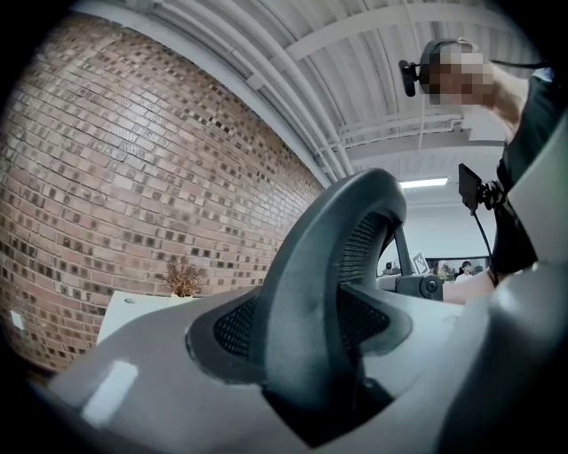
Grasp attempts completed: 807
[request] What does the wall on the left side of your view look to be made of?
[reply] Reddish-brown bricks
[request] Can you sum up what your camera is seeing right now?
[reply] I see a curved dark object with mesh-like panels on a glossy pale surface, with a brick wall on the left, a white ceiling with pipes above, and a person wearing head-mounted gear on the right.
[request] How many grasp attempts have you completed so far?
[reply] 807 grasp attempts
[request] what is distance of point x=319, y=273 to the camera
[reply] 85 millimetres
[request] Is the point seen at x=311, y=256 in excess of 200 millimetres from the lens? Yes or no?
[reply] no
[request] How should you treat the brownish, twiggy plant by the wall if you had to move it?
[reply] Hold it gently by its base or container, since the thin stems look brittle.
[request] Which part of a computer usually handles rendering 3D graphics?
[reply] The graphics card (GPU)
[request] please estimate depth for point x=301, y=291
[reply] 80 millimetres
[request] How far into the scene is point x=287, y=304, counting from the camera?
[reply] 76 millimetres
